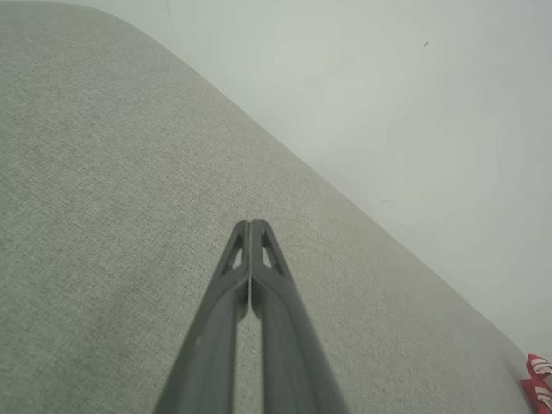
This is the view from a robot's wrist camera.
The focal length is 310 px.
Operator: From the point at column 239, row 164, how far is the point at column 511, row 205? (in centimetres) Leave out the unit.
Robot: 60.8
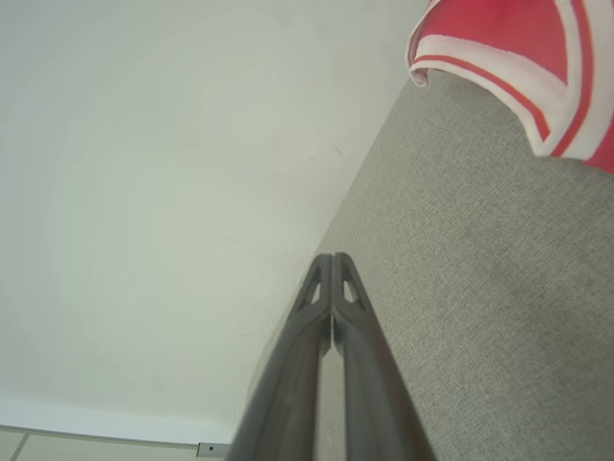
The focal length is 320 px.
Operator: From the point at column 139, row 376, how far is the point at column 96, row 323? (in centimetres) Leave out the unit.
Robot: 19.5
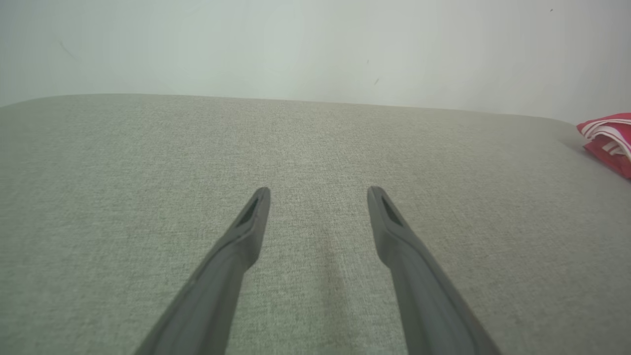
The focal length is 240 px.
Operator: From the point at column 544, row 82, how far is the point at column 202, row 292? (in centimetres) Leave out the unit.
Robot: 87.4
